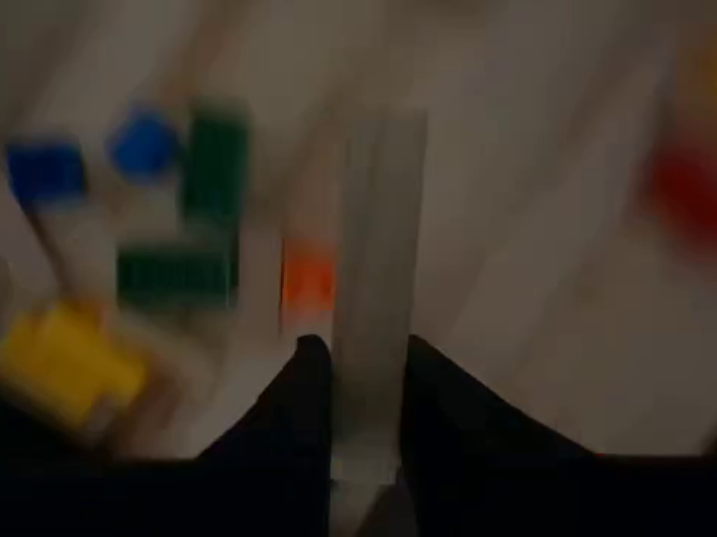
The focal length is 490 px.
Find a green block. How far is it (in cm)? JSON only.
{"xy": [217, 154], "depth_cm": 26.5}
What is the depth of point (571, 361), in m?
0.312
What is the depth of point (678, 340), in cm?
31.2
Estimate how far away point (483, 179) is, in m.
0.291
